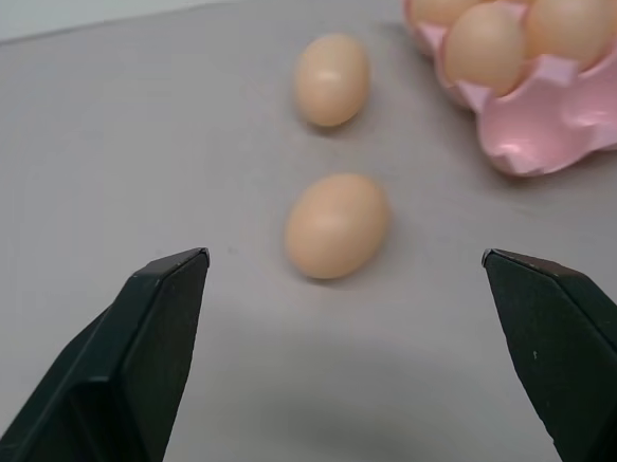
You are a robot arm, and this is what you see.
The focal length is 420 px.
Give me the depth of pixel x=527, y=151. Round it. -> 19 centimeters.
What distance separates pixel x=570, y=399 from the camera? Round it. -> 7 centimeters.
How far off is pixel x=486, y=87 from whoever took this picture? Round it. -> 20 centimeters.
From the camera's viewpoint, is pixel x=92, y=342 closer in than pixel x=414, y=33? (yes/no) -> Yes.
Which is nearer to the camera, would you say: pixel x=396, y=130 or pixel x=600, y=435? -> Pixel x=600, y=435.
What is the Euclidean distance between pixel x=414, y=33 and pixel x=486, y=87? Round it. -> 6 centimeters.
